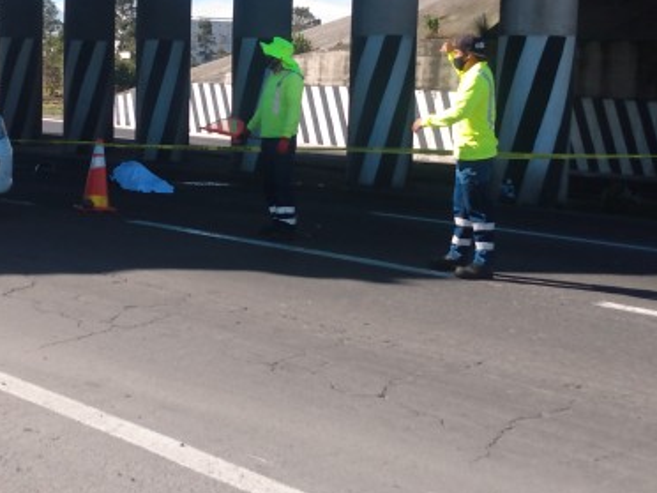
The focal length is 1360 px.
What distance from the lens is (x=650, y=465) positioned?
5867mm

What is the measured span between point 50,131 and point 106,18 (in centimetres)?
1058

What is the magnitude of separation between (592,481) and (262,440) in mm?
1392

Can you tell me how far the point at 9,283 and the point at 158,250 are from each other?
82.9 inches

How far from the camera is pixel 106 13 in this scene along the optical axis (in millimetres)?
27674

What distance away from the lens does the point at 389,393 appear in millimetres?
6823

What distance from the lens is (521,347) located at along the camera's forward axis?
802cm

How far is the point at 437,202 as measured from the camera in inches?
700

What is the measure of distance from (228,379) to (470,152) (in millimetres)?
3977

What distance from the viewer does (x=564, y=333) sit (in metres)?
8.50

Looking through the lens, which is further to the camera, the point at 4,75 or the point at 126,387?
the point at 4,75

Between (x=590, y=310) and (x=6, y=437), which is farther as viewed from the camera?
(x=590, y=310)

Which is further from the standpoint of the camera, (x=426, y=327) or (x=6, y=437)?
(x=426, y=327)

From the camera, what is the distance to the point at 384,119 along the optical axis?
66.5 feet

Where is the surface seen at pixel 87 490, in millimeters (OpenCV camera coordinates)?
(-926, 934, 5230)

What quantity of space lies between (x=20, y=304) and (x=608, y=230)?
791 centimetres

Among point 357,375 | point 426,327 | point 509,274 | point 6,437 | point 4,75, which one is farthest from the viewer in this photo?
point 4,75

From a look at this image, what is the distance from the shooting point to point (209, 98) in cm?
3978

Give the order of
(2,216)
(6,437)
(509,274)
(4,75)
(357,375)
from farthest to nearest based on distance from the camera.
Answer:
(4,75) > (2,216) > (509,274) > (357,375) > (6,437)

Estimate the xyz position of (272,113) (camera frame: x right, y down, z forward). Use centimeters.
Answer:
(-50, -119, 1214)

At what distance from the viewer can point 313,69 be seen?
37240mm

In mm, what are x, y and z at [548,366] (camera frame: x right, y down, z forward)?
(1196, 651, 7554)

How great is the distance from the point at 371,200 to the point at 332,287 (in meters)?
7.67
